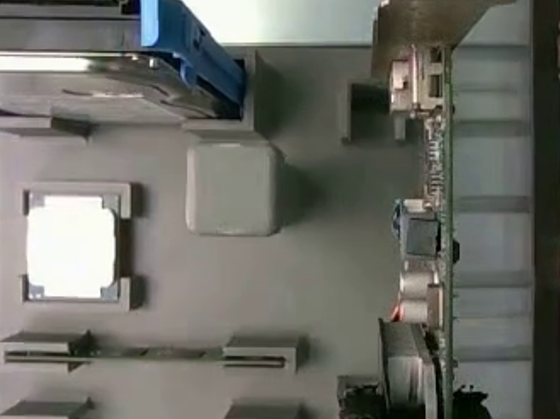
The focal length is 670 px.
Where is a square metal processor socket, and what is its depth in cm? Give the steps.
Pixel: (74, 218)
Opposite edges: (76, 303), (78, 185)
Span in the image = √((78 − 76)² + (303 − 185)²) = 118 px
Physical span ≈ 5.9 cm
Depth = focal length × physical span / span in the image = 670 × 5.9 / 118 = 33.5 cm
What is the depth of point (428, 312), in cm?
15.4
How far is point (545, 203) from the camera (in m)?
0.337
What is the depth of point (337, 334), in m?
0.350
